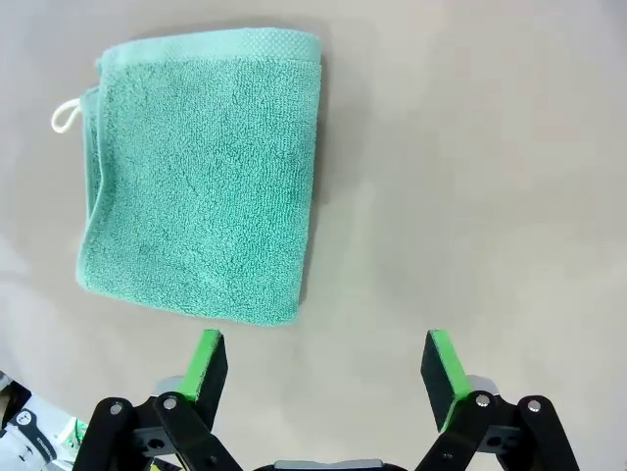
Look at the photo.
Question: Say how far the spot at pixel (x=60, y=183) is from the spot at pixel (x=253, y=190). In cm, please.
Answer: about 19.8 cm

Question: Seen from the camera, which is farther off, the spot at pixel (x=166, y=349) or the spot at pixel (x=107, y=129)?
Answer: the spot at pixel (x=166, y=349)

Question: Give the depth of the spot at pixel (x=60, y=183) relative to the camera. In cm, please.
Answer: about 25.6 cm

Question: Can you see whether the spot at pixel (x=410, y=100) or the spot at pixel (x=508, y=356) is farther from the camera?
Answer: the spot at pixel (x=508, y=356)

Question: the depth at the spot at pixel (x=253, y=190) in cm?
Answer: about 20.7 cm

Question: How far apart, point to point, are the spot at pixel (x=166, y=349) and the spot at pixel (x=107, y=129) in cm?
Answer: about 19.5 cm

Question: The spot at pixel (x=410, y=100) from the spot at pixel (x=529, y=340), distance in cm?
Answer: about 19.9 cm

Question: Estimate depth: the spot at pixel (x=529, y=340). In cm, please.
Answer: about 23.5 cm

